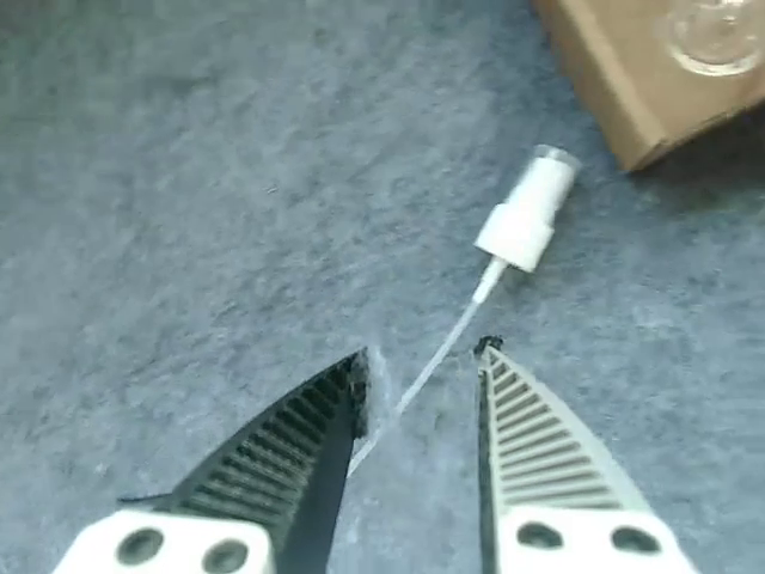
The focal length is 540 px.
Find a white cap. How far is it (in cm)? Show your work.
Pixel: (516, 233)
Endpoints: (501, 261), (561, 149)
Size in the image = √((561 - 501)² + (261 - 149)²) = 127 px
Real size ≈ 4.4 cm
Depth = focal length × real size / size in the image = 540 × 4.4 / 127 = 18.7 cm
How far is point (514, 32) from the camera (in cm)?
20.0
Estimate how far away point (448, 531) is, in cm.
21.5
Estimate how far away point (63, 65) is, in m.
0.256
